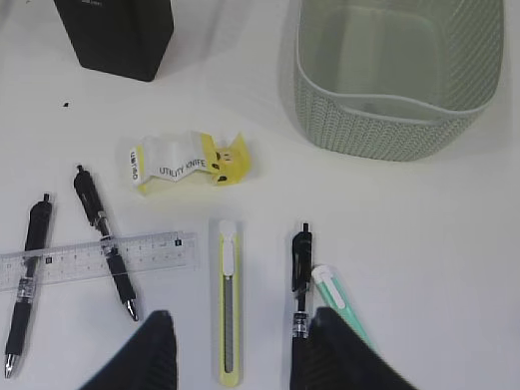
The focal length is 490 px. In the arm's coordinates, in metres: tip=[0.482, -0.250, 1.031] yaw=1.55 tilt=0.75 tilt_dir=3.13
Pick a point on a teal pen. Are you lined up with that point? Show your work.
Teal pen: pixel (341, 302)
Going straight down, the gripper lands at: (235, 365)
Error right in the picture ~ 0.080 m
Error up in the picture ~ 0.044 m
Picture right, in the arm's axes = (cos(yaw), sin(yaw)) = (cos(1.55), sin(1.55)) = (0.021, 1.000)
Picture up, in the arm's axes = (-sin(yaw), cos(yaw)) = (-1.000, 0.021)
Move = error right * picture right + error up * picture up = 0.080 * (0.021, 1.000) + 0.044 * (-1.000, 0.021) = (-0.042, 0.081) m
New position = tip + move = (0.482, -0.250) + (-0.042, 0.081) = (0.440, -0.169) m
Distance to move = sqrt((-0.042)**2 + 0.081**2) = 0.091 m
Lined up (within 0.02 m)? 0.091 >= 0.02, so no
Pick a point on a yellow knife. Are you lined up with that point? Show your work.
Yellow knife: pixel (229, 300)
Going straight down, the gripper lands at: (235, 365)
Error right in the picture ~ -0.004 m
Error up in the picture ~ 0.047 m
Picture right, in the arm's axes = (cos(yaw), sin(yaw)) = (cos(1.55), sin(1.55)) = (0.021, 1.000)
Picture up, in the arm's axes = (-sin(yaw), cos(yaw)) = (-1.000, 0.021)
Move = error right * picture right + error up * picture up = -0.004 * (0.021, 1.000) + 0.047 * (-1.000, 0.021) = (-0.047, -0.003) m
New position = tip + move = (0.482, -0.250) + (-0.047, -0.003) = (0.435, -0.253) m
Distance to move = sqrt((-0.047)**2 + (-0.003)**2) = 0.047 m
Lined up (within 0.02 m)? 0.047 >= 0.02, so no
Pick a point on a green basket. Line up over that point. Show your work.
Green basket: pixel (392, 71)
Going straight down, the gripper lands at: (235, 365)
Error right in the picture ~ 0.152 m
Error up in the picture ~ 0.271 m
Picture right, in the arm's axes = (cos(yaw), sin(yaw)) = (cos(1.55), sin(1.55)) = (0.021, 1.000)
Picture up, in the arm's axes = (-sin(yaw), cos(yaw)) = (-1.000, 0.021)
Move = error right * picture right + error up * picture up = 0.152 * (0.021, 1.000) + 0.271 * (-1.000, 0.021) = (-0.268, 0.158) m
New position = tip + move = (0.482, -0.250) + (-0.268, 0.158) = (0.214, -0.092) m
Distance to move = sqrt((-0.268)**2 + 0.158**2) = 0.311 m
Lined up already (within 0.02 m)? 0.311 >= 0.02, so no
